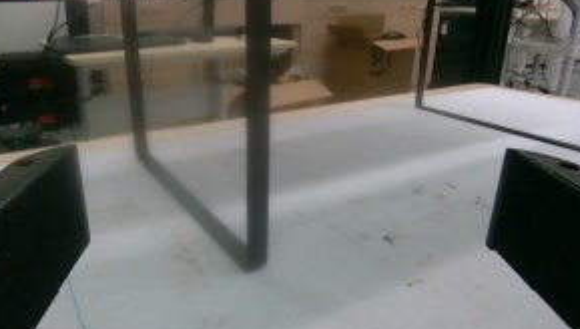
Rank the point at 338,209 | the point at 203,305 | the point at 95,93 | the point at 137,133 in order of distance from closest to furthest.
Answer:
the point at 203,305
the point at 338,209
the point at 137,133
the point at 95,93

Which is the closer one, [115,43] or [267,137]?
[267,137]

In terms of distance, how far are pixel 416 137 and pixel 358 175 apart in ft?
0.419

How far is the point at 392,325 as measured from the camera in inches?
7.79

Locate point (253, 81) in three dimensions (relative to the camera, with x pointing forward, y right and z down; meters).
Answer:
(0.195, -0.017, -0.038)

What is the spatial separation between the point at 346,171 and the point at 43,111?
1654 mm

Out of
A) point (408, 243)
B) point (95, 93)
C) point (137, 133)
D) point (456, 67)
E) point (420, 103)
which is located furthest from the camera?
point (95, 93)

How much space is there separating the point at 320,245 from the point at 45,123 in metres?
1.677

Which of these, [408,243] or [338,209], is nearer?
[408,243]

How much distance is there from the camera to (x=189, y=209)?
286 millimetres

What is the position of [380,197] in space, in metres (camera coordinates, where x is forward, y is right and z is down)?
(0.319, 0.063, 0.023)

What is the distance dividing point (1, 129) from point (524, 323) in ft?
5.583

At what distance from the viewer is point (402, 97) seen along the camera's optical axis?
2.052ft

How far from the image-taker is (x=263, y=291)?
0.700 feet

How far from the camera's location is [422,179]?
0.354 m

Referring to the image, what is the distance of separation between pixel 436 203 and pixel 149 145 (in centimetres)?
25.1

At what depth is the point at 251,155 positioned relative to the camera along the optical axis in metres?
0.204

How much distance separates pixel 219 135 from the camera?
437 millimetres

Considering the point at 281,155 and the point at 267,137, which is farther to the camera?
the point at 281,155

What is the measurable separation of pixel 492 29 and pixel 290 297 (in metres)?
1.283

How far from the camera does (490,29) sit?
1276 mm

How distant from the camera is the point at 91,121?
1.594 metres

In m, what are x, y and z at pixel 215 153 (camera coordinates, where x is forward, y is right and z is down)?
(0.388, -0.068, -0.010)
